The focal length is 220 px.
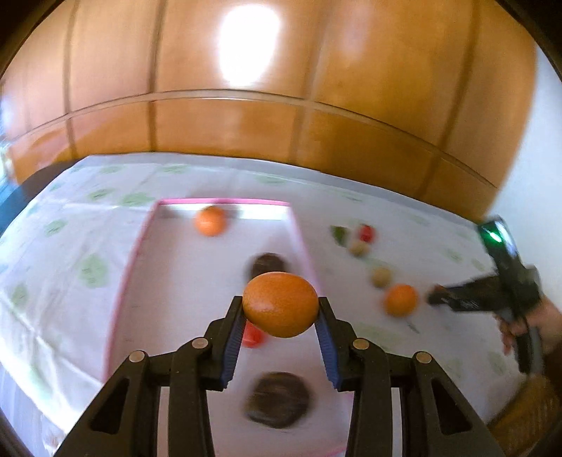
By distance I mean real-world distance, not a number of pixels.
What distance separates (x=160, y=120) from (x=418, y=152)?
67.9 centimetres

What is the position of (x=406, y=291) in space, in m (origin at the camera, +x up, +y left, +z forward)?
(-0.055, -0.152, 0.220)

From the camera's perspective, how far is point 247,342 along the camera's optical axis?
0.166 meters

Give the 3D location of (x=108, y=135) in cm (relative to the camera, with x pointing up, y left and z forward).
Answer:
(32.5, 50.6, 42.7)

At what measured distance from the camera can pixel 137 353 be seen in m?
0.064

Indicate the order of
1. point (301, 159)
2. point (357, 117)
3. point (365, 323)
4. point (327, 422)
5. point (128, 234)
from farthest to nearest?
point (301, 159) > point (357, 117) > point (128, 234) > point (365, 323) > point (327, 422)

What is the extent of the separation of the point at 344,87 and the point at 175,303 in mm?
509

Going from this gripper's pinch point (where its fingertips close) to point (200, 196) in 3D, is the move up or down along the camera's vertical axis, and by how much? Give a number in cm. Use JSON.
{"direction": "up", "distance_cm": 11.6}

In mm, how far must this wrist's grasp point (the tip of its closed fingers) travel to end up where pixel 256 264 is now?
96

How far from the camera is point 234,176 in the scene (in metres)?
0.406

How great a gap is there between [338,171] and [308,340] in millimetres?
446

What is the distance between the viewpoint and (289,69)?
35.0cm

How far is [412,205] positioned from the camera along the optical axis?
1.586 ft

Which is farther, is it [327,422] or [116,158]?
[116,158]

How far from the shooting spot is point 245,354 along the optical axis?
17.4 centimetres

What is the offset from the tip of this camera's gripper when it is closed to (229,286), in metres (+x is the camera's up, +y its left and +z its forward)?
(-0.009, 0.052, 0.092)

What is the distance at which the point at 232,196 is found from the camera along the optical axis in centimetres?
35.4

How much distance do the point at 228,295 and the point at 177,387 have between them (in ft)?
0.543

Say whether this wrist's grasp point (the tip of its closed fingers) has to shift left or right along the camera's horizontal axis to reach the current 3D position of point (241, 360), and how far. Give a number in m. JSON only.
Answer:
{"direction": "left", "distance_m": 0.033}

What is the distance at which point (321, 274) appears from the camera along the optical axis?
0.265 metres

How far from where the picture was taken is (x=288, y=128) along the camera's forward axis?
1.477ft

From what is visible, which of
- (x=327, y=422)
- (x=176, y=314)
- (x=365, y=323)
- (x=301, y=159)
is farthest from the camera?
(x=301, y=159)

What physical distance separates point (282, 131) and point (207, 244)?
13.52 inches

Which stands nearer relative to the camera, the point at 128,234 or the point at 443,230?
the point at 128,234

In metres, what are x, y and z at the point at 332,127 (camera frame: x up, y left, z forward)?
(0.276, -0.125, 0.440)

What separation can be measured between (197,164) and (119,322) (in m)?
0.371
